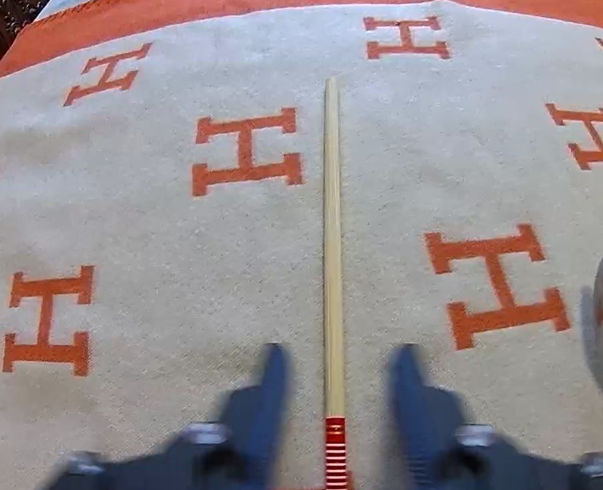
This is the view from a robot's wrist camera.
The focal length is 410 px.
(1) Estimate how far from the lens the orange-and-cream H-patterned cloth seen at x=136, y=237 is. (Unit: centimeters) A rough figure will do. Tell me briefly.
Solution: Depth: 15 cm.
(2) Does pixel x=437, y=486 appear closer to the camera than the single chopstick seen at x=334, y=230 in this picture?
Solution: yes
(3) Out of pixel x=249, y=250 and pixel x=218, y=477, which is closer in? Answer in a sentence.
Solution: Pixel x=218, y=477 is closer.
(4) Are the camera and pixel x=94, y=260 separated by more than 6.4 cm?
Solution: yes
